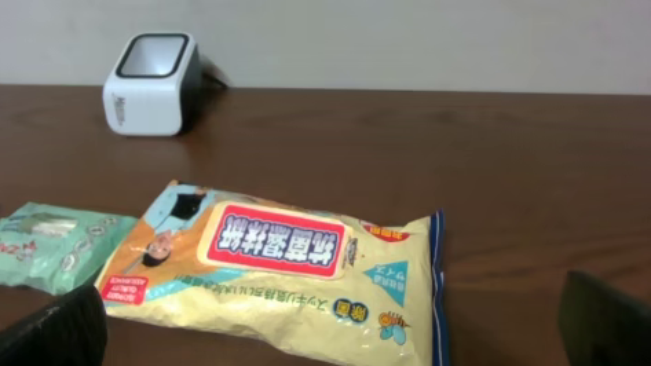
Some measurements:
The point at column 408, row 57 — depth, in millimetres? 561
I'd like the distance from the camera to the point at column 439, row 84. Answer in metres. 0.580
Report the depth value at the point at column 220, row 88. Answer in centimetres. 60.4
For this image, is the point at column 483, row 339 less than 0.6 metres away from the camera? Yes
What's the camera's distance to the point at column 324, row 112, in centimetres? 53.7
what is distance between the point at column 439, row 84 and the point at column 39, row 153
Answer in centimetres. 47.9
